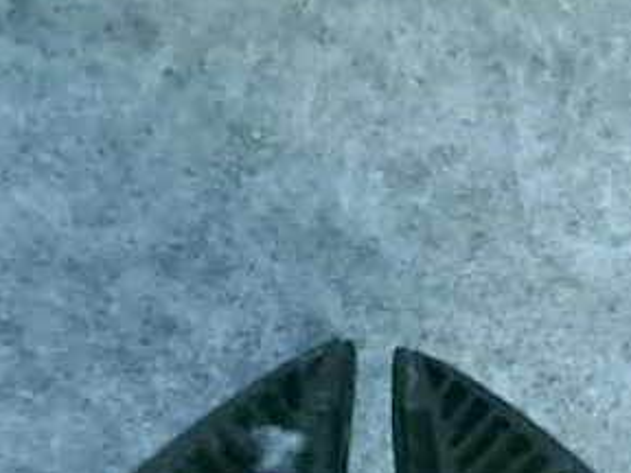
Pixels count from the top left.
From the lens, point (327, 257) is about 5.3 inches away.
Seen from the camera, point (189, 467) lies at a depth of 4.0 inches.
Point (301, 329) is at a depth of 5.3 inches.
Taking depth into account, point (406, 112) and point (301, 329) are 1.3 inches apart.
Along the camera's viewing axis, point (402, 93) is 5.3 inches out.
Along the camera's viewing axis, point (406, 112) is 5.3 inches out.
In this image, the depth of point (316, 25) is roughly 5.4 inches.
